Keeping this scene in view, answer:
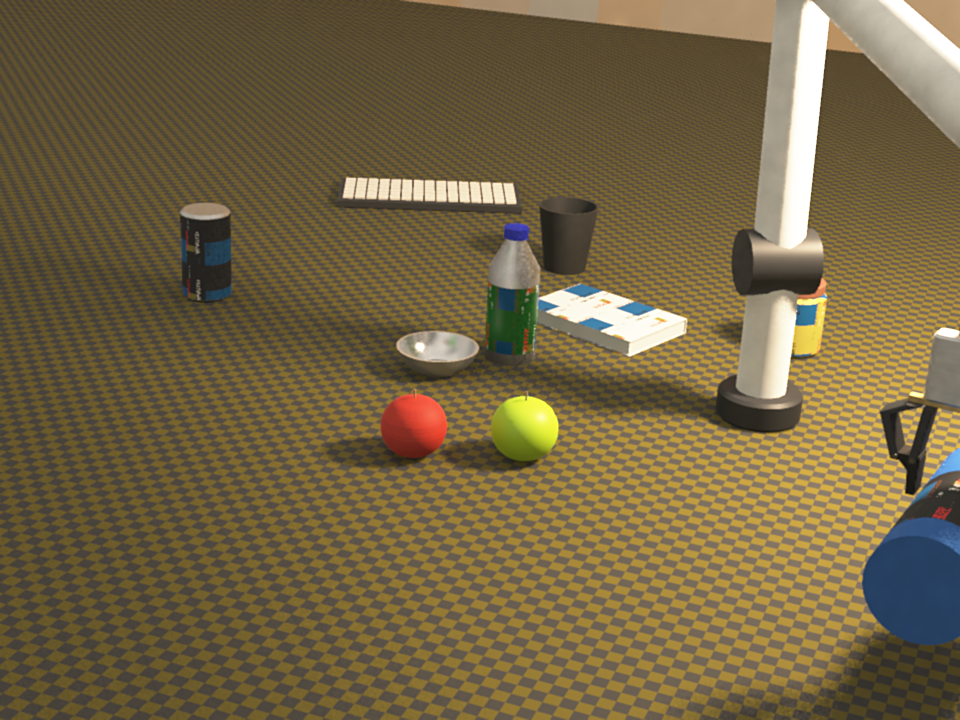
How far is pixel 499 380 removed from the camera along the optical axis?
1.844 meters

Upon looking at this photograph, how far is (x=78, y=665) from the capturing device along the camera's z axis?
1253mm

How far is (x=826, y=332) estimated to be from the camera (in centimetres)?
204.6

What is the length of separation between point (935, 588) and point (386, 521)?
566mm

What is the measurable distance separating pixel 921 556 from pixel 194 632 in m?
0.606

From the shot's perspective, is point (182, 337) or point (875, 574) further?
point (182, 337)

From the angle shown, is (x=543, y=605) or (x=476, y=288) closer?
(x=543, y=605)

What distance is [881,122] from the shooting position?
3.216 m

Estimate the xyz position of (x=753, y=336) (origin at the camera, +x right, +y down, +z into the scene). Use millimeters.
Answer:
(309, -27, 1721)

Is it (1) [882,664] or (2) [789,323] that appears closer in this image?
(1) [882,664]

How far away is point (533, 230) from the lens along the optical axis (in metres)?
2.407

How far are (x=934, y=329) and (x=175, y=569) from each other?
3.768 feet

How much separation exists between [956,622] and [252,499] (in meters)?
0.709

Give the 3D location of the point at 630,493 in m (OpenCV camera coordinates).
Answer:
(0.157, 0.139, 1.584)

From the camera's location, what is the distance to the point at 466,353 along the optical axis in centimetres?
187.5

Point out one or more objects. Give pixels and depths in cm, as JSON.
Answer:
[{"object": "can", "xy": [206, 252], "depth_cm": 201.2}, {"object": "bowl", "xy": [437, 352], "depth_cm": 189.2}]

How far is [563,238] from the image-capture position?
7.170ft

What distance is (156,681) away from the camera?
1.238m
